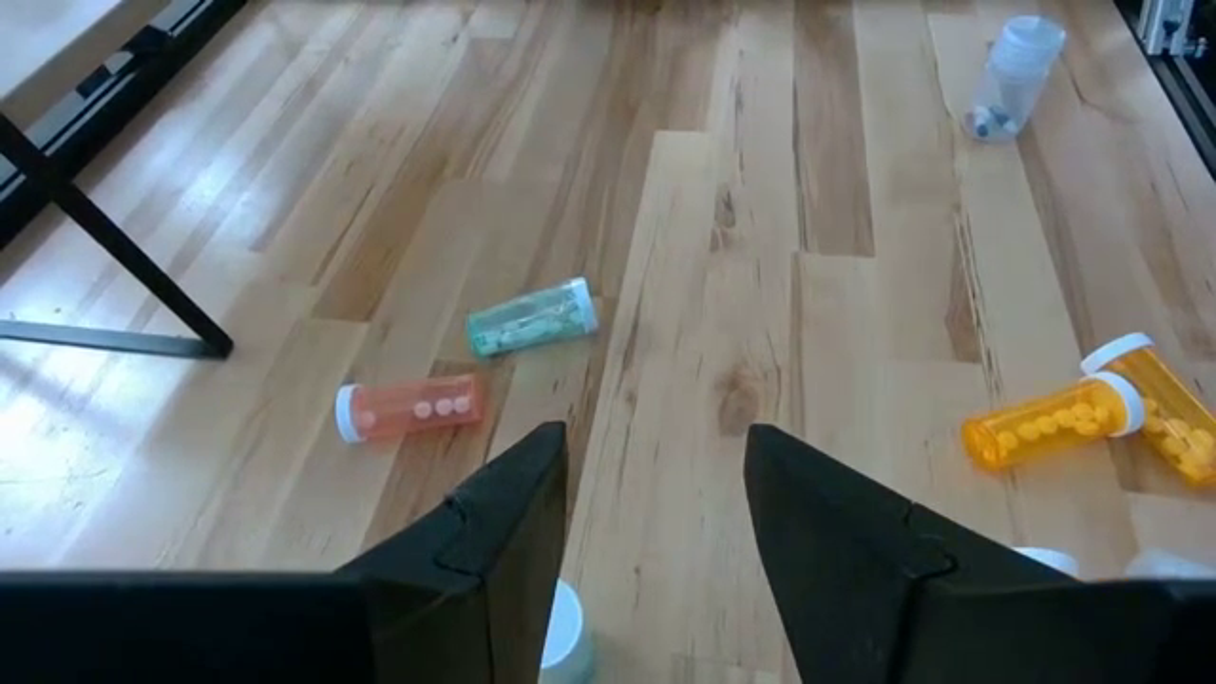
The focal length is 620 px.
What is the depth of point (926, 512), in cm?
7.3
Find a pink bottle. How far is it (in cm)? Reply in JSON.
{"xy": [377, 411], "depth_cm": 28.0}
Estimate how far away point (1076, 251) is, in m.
0.315
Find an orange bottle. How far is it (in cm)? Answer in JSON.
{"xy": [1091, 411], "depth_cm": 24.8}
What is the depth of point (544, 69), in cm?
45.6
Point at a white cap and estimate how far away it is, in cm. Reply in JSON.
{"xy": [1137, 341], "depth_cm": 25.3}
